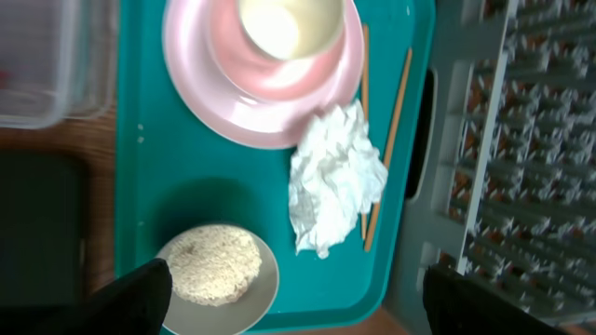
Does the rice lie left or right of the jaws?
left
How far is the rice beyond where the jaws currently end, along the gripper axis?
~16.6 cm
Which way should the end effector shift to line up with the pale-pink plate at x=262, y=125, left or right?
left
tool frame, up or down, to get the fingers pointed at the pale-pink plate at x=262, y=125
down
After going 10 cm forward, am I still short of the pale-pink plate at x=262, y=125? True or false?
true
